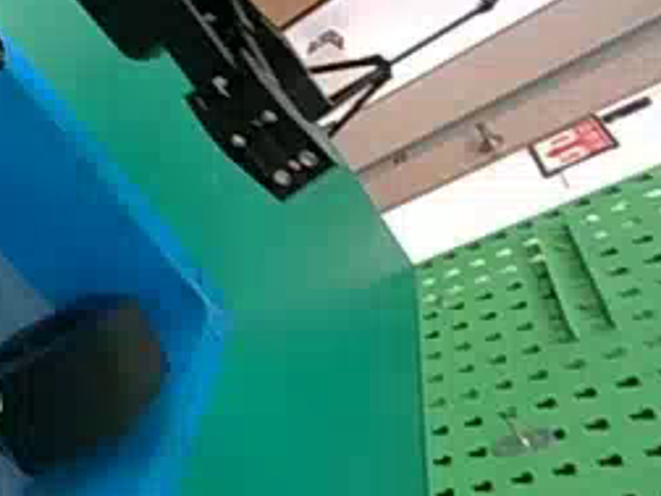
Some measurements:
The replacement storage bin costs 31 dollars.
Operator: Which of pixel (588, 38) and pixel (654, 439) is at the front, depth-wise?
Robot: pixel (654, 439)
Operator: distance camera the point seen at (98, 384)
[meters] Leave out the unit.
Robot: 0.261
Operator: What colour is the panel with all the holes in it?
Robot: The panel with the holes is green.
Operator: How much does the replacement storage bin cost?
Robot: The replacement storage bin costs 31 dollars.
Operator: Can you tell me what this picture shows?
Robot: It's a tilted view of a green surface with a blue bin holding a dark rounded object, a black mechanical part at the top, and a green perforated panel on the right.
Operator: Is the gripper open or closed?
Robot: I can't tell from this view, because a pair of gripper fingers isn't clearly visible.
